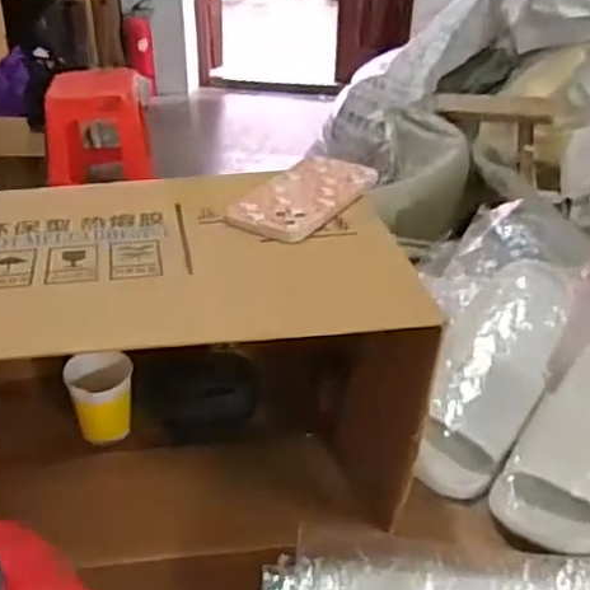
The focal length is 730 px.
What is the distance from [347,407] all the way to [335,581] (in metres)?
0.181

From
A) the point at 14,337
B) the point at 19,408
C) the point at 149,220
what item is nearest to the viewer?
the point at 14,337

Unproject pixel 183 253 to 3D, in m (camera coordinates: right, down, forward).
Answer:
(-0.098, -0.034, 0.626)

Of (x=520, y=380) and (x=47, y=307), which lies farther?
(x=520, y=380)

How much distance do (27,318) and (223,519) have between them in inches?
13.63

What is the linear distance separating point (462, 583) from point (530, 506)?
127 millimetres

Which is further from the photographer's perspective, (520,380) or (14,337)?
(520,380)

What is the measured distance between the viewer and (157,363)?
0.791 metres

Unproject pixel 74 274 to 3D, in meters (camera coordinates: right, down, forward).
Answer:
(-0.186, -0.017, 0.596)

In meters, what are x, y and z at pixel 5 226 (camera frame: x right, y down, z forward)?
(-0.272, -0.063, 0.662)

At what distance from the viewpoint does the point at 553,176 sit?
9.075 ft

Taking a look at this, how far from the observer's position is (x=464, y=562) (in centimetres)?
62.6

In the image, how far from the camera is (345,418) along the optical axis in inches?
28.41

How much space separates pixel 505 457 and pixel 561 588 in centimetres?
15.2

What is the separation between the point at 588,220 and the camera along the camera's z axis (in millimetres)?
2492

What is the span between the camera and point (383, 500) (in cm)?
67.9

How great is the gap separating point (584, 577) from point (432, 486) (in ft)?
0.507

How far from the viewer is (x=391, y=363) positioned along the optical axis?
641 millimetres

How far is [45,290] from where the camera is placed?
57.7 centimetres

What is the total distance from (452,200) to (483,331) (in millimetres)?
580

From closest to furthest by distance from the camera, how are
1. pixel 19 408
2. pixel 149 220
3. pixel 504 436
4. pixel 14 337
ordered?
pixel 14 337 < pixel 149 220 < pixel 504 436 < pixel 19 408

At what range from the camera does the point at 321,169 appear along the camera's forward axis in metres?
0.762

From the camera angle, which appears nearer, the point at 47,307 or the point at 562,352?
the point at 47,307
